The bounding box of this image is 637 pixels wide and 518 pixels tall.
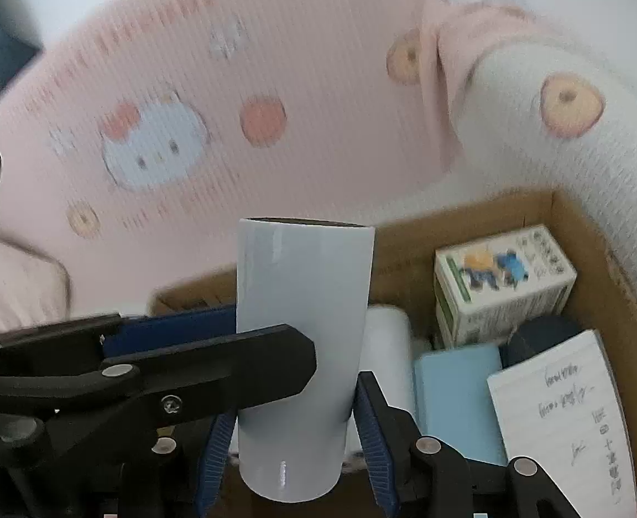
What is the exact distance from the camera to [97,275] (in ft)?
1.716

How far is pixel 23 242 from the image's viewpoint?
0.486m

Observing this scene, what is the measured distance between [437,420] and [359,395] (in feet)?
0.306

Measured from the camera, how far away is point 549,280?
0.548 ft

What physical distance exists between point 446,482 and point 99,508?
0.271 ft

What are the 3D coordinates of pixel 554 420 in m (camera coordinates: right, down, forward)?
(0.127, 0.080, 0.132)

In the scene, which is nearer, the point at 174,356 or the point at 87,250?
the point at 174,356

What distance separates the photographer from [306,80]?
1.306ft

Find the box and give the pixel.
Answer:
(616, 283)

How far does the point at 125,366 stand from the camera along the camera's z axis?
62 millimetres

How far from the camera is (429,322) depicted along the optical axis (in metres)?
0.255

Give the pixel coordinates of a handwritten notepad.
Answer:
(572, 427)

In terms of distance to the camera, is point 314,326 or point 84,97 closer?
point 314,326

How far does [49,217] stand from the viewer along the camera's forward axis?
47.3cm

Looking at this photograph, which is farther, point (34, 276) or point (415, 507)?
point (34, 276)

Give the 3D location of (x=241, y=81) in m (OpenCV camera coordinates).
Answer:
(-0.096, -0.235, 0.396)

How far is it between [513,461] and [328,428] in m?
0.060

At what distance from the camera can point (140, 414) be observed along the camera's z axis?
5.8 centimetres

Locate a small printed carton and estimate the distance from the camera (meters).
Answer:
(506,278), 0.177 meters

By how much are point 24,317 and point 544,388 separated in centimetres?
75.3
